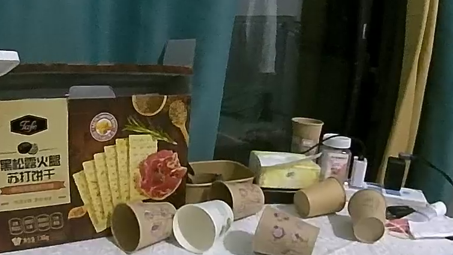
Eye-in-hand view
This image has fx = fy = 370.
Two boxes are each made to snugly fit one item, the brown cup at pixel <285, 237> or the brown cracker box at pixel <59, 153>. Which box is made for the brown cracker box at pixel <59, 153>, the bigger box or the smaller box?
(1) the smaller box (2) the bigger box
(2)
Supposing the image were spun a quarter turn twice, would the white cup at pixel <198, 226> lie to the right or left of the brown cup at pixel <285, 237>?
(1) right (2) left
(1)
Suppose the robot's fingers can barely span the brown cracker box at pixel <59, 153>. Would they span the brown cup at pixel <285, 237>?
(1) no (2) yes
(2)
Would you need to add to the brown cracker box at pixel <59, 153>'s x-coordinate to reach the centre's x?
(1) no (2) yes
(2)
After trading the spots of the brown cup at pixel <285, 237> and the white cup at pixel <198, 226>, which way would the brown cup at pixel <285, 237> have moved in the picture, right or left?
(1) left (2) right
(1)
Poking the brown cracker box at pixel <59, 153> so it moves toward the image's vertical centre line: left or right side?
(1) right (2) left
(2)
